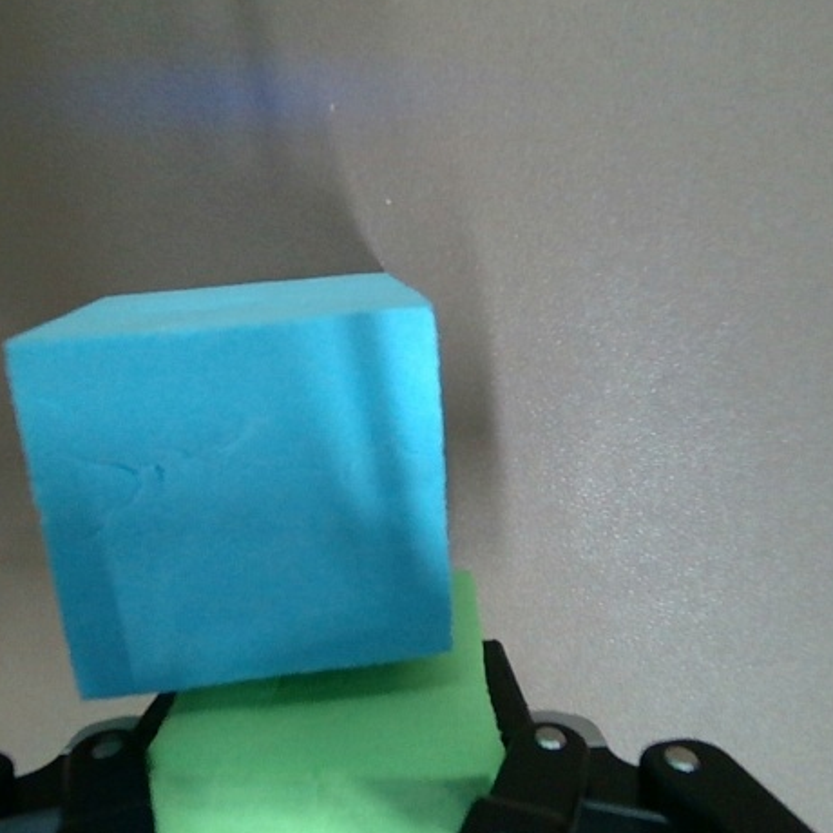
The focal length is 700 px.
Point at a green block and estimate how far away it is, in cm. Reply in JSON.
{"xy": [366, 756], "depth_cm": 11.0}
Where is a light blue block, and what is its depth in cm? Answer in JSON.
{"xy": [234, 442], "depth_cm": 10.2}
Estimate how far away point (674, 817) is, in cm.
9.7
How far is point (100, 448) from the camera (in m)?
0.10
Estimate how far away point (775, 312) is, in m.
0.16
